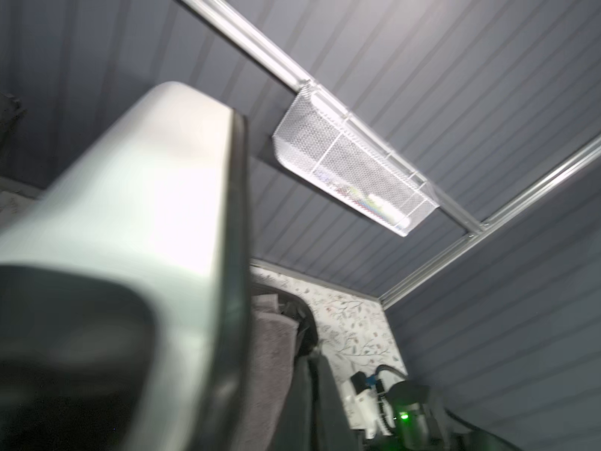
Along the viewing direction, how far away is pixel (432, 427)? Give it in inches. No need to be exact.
about 13 in
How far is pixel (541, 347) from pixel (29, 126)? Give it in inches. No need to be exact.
about 48 in
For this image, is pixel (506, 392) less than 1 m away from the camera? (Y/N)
Y
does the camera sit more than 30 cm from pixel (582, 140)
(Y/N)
Y
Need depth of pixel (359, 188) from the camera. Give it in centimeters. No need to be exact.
about 52 cm
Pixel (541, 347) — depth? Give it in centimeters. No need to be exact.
about 64 cm
